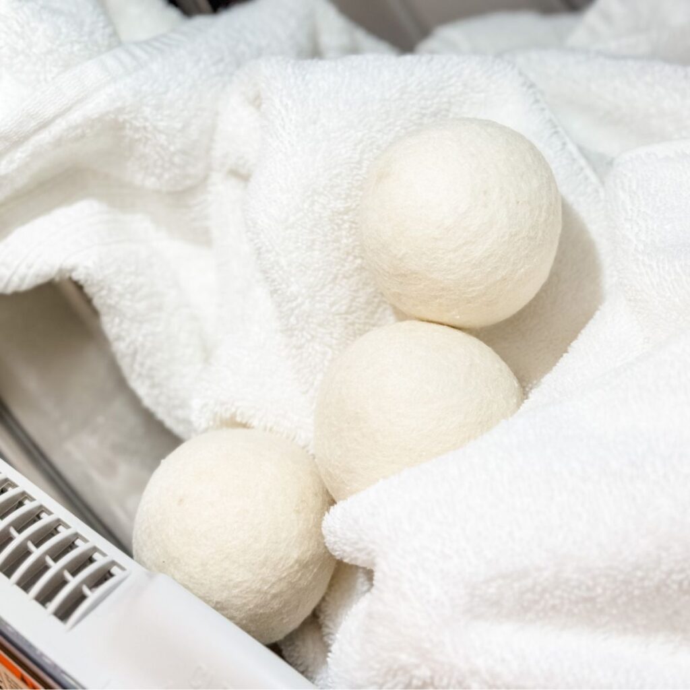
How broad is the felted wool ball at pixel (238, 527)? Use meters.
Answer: 0.070 m.
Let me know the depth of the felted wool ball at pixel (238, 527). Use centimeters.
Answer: 37.3 cm.
